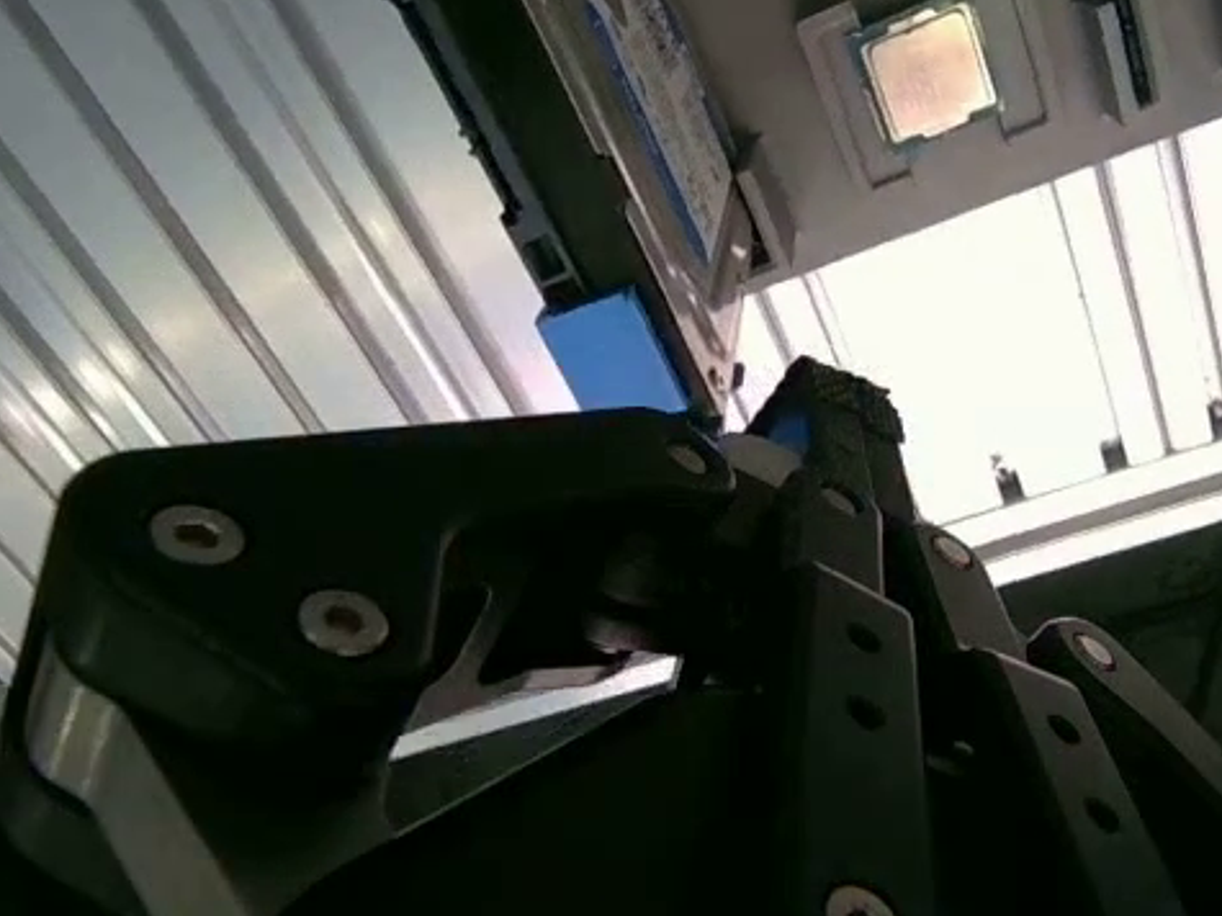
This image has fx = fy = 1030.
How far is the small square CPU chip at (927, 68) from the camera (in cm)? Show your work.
Physical size: about 3.4 cm
Edges: (910, 13), (947, 128)
Size in pixels = sqrt((947 - 910)^2 + (128 - 13)^2) = 121 px
Distance = focal length * physical size / size in pixels = 1030 * 3.4 / 121 = 28.9 cm
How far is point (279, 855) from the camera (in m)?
0.066
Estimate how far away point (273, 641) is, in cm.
6.8
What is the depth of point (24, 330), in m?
0.376
